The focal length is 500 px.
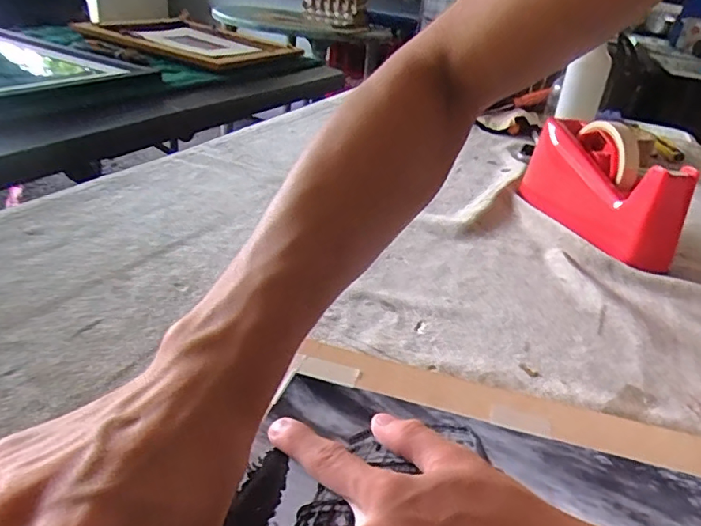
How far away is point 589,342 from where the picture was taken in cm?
37.6

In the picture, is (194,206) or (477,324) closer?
(477,324)

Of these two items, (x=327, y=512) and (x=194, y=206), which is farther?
(x=194, y=206)

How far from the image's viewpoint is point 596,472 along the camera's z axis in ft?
0.871

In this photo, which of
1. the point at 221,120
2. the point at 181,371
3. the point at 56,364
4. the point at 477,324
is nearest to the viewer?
the point at 181,371

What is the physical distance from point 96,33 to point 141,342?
96.7 centimetres

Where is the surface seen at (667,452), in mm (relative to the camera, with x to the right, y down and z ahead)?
(186, 111, 282)

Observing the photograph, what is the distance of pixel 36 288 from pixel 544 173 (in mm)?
533

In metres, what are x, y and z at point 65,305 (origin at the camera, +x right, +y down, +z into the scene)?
(-0.200, 0.030, 0.358)

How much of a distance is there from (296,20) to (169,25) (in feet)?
4.306

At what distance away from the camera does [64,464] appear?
0.157 m

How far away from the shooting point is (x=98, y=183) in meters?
0.531

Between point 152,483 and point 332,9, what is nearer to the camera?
point 152,483

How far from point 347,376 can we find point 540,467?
12.5cm

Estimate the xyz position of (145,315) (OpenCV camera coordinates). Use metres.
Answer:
(-0.145, 0.038, 0.358)

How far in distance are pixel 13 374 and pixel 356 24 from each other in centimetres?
262.5

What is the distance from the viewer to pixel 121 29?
3.610 feet

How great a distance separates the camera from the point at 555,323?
394mm

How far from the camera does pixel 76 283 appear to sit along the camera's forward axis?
0.381 m

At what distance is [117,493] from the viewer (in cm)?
15.2

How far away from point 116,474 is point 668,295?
0.457 metres

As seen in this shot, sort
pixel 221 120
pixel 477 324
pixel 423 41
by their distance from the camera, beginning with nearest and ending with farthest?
pixel 423 41 < pixel 477 324 < pixel 221 120

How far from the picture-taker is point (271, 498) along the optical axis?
24.2 cm
